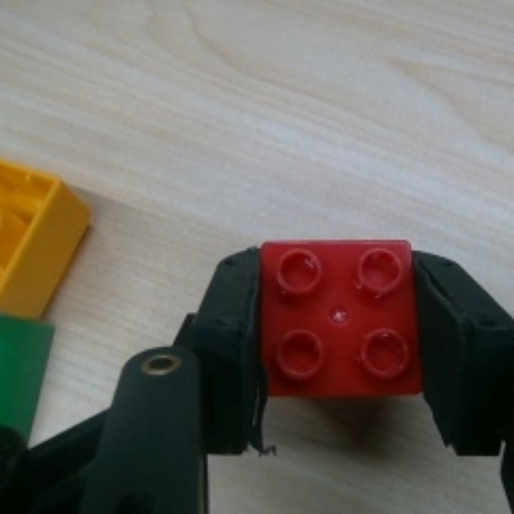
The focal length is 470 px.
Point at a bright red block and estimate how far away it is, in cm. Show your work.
Pixel: (337, 283)
Opposite edges: (341, 243), (341, 395)
Span in pixels = 395 - 243 = 152 px
Real span ≈ 2.9 cm
Depth = focal length × real span / span in pixels = 470 × 2.9 / 152 = 9.0 cm
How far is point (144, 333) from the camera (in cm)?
11.8
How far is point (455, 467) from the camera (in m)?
0.109
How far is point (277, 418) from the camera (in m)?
0.112
